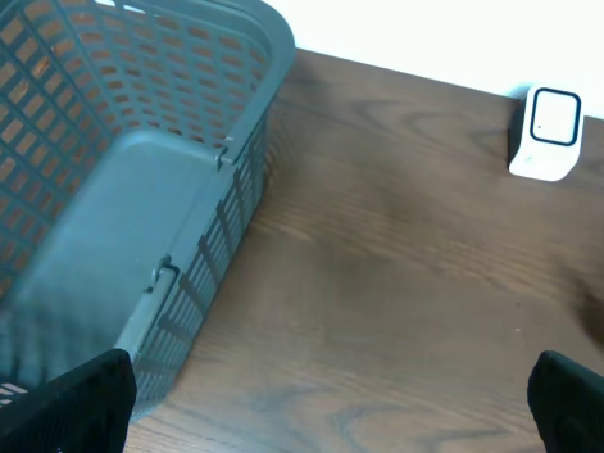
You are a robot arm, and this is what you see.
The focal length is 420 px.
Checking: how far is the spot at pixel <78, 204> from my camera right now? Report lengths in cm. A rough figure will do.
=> That's 58 cm.
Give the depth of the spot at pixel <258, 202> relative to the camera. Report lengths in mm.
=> About 579 mm.
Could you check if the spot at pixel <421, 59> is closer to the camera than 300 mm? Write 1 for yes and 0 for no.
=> 0
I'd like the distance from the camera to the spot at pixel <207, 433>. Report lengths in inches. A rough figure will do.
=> That's 19 in.
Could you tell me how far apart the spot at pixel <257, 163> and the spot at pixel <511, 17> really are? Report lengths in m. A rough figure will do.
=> Roughly 0.44 m.
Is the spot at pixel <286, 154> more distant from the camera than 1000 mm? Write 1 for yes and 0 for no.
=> 0
